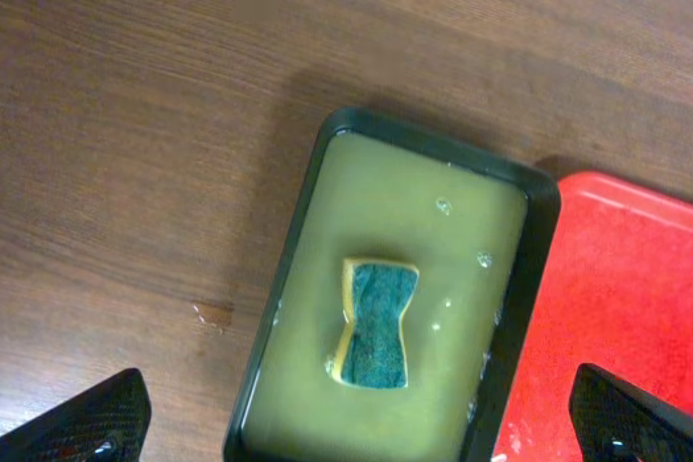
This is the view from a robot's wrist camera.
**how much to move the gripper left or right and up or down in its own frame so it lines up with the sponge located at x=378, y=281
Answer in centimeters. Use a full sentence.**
To line the gripper up with the sponge located at x=378, y=281 in its own frame, it should move 1.1 cm right and 9.4 cm down.

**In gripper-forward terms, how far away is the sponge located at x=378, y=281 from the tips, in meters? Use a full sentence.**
The sponge located at x=378, y=281 lies ahead of the gripper tips, along the gripper axis, by 0.196 m.

